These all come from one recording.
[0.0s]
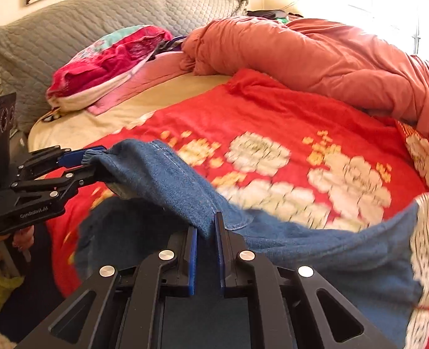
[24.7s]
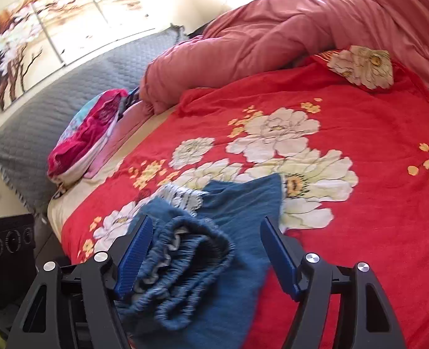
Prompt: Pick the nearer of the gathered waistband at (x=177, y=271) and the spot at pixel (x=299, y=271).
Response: spot at pixel (x=299, y=271)

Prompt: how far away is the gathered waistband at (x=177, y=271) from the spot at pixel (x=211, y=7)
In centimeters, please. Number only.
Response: 315.3

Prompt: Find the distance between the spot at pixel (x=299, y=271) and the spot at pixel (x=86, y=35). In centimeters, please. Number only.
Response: 190.6

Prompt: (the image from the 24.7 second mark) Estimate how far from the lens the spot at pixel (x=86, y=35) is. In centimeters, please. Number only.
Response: 102.1

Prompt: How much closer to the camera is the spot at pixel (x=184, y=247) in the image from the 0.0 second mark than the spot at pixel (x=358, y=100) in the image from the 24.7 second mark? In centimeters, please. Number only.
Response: 18.0

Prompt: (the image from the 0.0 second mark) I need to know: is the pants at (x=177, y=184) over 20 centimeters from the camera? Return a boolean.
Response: false

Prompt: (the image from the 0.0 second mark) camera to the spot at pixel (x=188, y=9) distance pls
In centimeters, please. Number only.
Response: 99.4

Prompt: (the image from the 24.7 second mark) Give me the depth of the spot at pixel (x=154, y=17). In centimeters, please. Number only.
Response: 156.4

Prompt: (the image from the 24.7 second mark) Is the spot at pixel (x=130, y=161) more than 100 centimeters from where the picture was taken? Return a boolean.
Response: false

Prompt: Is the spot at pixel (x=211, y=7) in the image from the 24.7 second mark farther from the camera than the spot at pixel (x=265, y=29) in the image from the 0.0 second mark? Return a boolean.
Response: true

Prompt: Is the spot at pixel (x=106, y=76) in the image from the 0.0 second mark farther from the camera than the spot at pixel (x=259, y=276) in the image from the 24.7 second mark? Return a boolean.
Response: true

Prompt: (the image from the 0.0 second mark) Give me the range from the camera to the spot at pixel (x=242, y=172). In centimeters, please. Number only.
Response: 30.1

